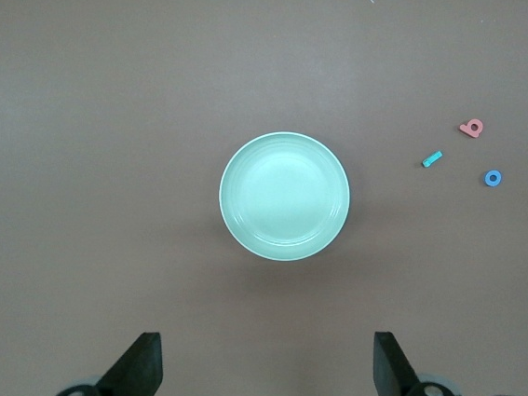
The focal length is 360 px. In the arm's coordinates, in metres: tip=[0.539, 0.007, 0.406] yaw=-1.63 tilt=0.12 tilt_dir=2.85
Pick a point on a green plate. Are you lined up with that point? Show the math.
Green plate: at (283, 196)
Spot straight below the gripper: (292, 190)
Offset right in the image ≈ -0.014 m
Offset up in the image ≈ -0.009 m
Image right, in the arm's axes = (cos(yaw), sin(yaw)) = (cos(-1.63), sin(-1.63)) = (-0.059, -0.998)
Image up, in the arm's axes = (-sin(yaw), cos(yaw)) = (0.998, -0.059)
Move = offset right * image right + offset up * image up = -0.014 * (-0.059, -0.998) + (-0.009) * (0.998, -0.059) = (-0.008, 0.015) m
Goal = tip + move = (0.539, 0.007) + (-0.008, 0.015) = (0.531, 0.022) m
Length of the move = sqrt((-0.008)^2 + 0.015^2) = 0.017 m
Lined up (within 0.02 m)? 0.017 < 0.02, so yes
